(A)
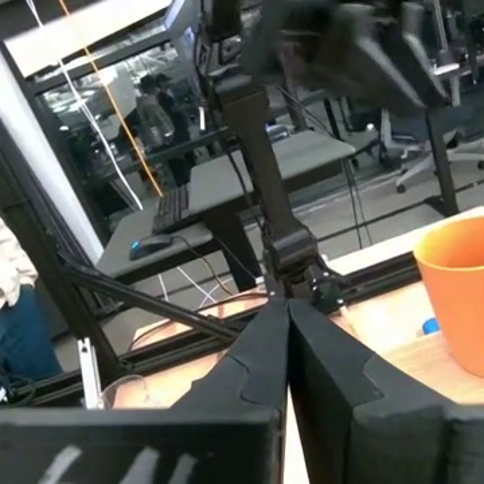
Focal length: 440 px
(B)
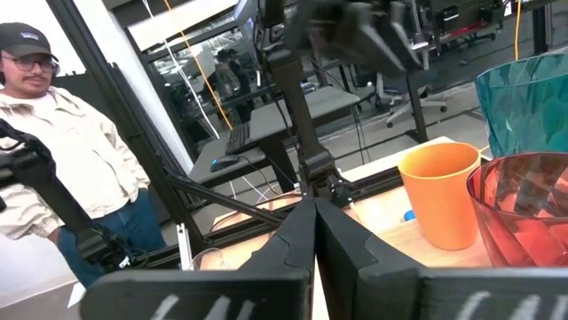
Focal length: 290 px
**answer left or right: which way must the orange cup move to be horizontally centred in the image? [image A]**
left

